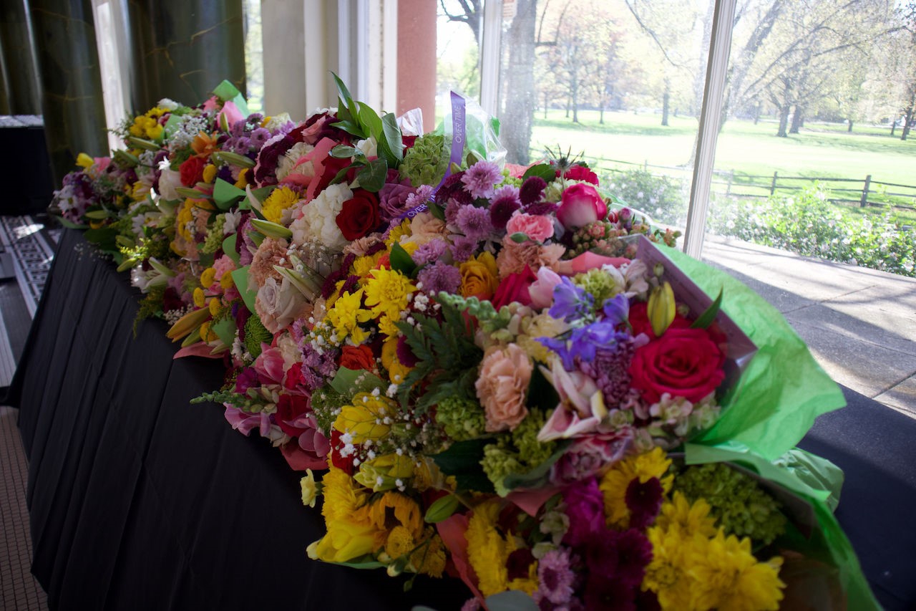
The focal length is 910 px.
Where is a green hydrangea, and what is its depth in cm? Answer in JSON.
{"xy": [733, 501], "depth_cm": 67.8}
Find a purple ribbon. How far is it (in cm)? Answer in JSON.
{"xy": [454, 151], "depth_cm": 104.4}
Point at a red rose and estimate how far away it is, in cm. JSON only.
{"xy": [678, 365], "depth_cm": 70.2}
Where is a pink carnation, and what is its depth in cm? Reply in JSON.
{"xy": [504, 387], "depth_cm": 73.1}
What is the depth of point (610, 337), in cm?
71.3
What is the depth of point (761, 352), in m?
0.725
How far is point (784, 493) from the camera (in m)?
0.683
